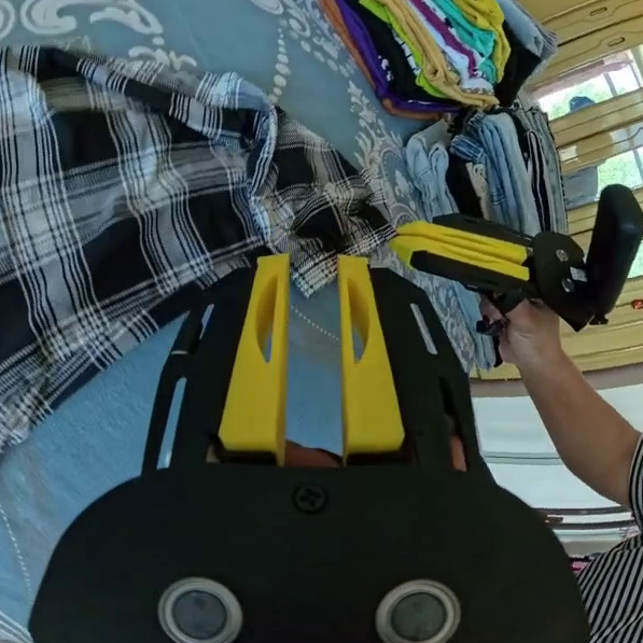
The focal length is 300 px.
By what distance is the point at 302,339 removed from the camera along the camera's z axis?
0.231m

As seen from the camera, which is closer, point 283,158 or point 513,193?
point 283,158

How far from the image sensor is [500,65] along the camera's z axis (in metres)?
0.345

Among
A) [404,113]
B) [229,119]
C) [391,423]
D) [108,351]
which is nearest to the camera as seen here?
[391,423]

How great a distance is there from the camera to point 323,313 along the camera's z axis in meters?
0.249

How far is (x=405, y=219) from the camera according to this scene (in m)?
0.361

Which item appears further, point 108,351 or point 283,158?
point 283,158

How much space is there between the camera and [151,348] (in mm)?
154

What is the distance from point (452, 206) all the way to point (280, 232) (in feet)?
0.925

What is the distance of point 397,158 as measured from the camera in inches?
14.61

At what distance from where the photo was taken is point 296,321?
230mm

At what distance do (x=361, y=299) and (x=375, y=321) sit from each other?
0.037 feet

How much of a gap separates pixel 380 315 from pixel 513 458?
227.5 cm

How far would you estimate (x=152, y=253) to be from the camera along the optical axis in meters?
0.151

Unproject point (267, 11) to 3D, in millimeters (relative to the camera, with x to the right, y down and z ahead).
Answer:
(-61, -357, 227)

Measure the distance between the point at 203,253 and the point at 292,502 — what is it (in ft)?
0.515

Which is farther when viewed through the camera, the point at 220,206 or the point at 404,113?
the point at 404,113

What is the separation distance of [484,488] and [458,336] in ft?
1.340

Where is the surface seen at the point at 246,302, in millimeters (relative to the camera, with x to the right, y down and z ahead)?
(-25, -6, 97)

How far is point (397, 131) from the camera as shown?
385 millimetres

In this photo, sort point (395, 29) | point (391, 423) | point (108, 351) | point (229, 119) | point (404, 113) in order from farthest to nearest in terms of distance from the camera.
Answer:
point (404, 113) > point (395, 29) > point (229, 119) > point (108, 351) > point (391, 423)

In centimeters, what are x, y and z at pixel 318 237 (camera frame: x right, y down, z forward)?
(-0.2, -6.7, 23.7)

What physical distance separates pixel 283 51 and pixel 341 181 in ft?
0.564
